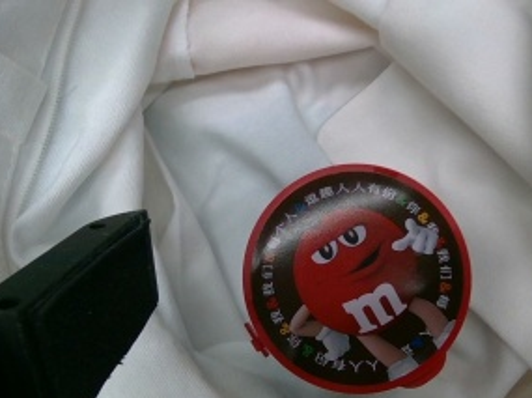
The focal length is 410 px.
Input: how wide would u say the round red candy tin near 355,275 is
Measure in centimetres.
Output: 6.2cm
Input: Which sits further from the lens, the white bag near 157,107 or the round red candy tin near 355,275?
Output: the white bag
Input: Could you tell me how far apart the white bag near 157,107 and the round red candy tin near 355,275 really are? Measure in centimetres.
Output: 15.1cm
